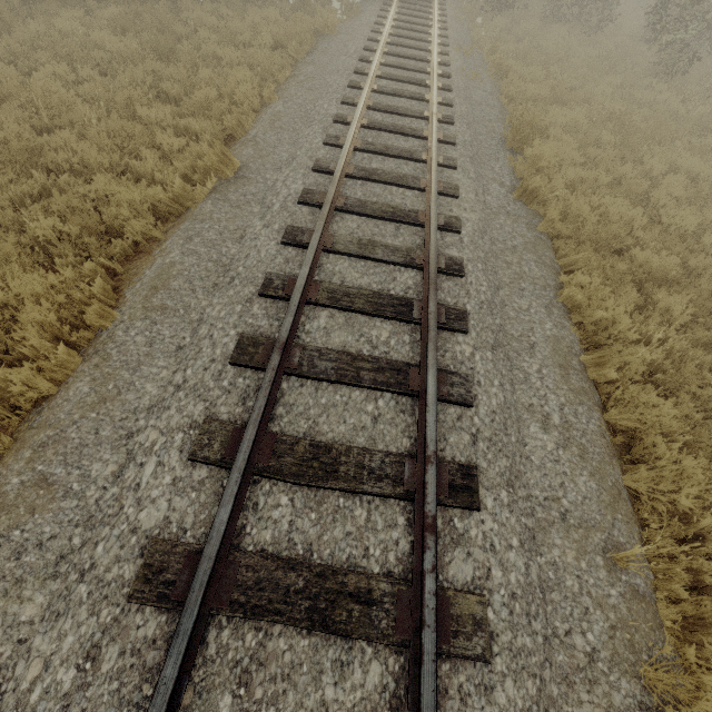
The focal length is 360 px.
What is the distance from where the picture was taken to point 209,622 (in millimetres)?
2406

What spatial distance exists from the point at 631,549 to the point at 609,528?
0.24m

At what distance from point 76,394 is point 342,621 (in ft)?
10.2

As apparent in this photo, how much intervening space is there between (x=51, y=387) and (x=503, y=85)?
12.5m

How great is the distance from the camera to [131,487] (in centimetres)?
288

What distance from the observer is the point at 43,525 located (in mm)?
2746

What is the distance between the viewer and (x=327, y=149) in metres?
6.44

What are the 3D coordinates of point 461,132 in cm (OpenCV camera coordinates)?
(223, -472, 754)

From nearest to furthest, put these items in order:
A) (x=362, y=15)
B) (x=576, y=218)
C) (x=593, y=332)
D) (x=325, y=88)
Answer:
(x=593, y=332) < (x=576, y=218) < (x=325, y=88) < (x=362, y=15)

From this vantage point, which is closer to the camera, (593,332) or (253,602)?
(253,602)

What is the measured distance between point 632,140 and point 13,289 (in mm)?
12048

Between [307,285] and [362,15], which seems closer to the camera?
[307,285]

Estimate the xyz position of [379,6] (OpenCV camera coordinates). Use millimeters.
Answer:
(900, -13160, 13391)

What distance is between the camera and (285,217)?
16.8 ft

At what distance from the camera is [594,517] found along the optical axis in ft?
10.8

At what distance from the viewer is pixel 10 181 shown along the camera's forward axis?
5672mm

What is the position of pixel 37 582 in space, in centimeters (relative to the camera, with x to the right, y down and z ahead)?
(-228, 162, 254)

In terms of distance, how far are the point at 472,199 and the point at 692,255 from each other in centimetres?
434

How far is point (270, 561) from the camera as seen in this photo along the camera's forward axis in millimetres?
2607

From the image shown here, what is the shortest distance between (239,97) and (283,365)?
7418 millimetres

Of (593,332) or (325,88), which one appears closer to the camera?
(593,332)

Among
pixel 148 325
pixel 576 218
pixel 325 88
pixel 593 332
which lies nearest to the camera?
pixel 148 325

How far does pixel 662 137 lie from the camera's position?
945cm
